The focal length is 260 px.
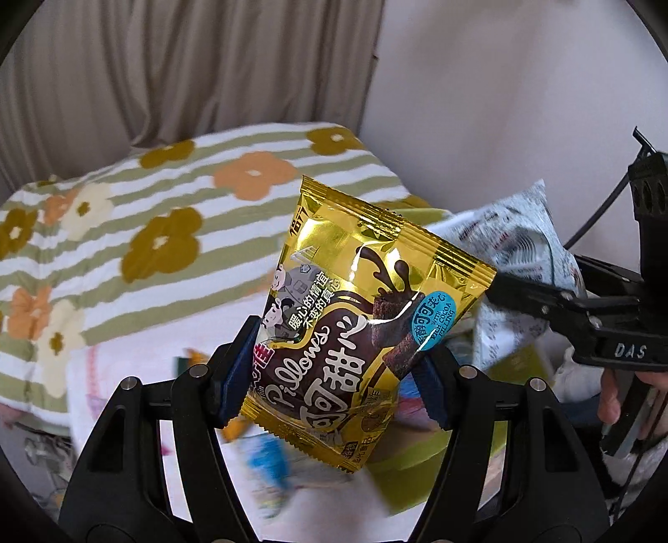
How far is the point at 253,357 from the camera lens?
0.102 meters

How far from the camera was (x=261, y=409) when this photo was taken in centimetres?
10.6

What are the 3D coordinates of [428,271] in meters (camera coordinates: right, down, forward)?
(0.034, 0.005, 0.089)

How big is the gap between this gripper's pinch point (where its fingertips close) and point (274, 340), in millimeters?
40

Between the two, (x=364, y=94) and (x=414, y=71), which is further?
(x=364, y=94)

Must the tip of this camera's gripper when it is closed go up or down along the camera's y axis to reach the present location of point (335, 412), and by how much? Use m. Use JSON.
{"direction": "down", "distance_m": 0.030}

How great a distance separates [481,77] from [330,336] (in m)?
0.940

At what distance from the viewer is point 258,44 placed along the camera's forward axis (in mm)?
830

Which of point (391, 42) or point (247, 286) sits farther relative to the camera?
point (391, 42)

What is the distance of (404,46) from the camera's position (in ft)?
2.671

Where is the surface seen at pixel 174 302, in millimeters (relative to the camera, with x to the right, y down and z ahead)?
(-396, 113, 536)

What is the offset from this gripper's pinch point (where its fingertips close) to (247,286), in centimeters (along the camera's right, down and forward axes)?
(-21.6, 3.9, 47.4)

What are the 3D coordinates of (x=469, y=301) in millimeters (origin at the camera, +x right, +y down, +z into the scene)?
(51, 17, 87)

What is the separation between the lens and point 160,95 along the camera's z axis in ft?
2.587

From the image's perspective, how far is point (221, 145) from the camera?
0.948 meters

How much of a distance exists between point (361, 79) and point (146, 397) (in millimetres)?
1420

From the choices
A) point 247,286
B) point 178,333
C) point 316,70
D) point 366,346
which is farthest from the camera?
point 316,70

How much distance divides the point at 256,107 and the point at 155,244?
33.72 inches

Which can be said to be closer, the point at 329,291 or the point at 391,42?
the point at 329,291

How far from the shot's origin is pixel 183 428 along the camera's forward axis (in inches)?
2.01

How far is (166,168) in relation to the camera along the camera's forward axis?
839mm

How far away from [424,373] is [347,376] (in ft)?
0.099

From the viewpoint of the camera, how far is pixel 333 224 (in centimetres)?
9.8

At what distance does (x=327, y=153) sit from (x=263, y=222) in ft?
1.476

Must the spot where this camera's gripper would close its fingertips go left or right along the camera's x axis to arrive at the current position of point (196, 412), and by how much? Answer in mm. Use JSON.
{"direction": "left", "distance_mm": 41}

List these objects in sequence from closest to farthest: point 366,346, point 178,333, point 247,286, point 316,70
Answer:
point 366,346, point 178,333, point 247,286, point 316,70

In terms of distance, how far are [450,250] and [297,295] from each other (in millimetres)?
61
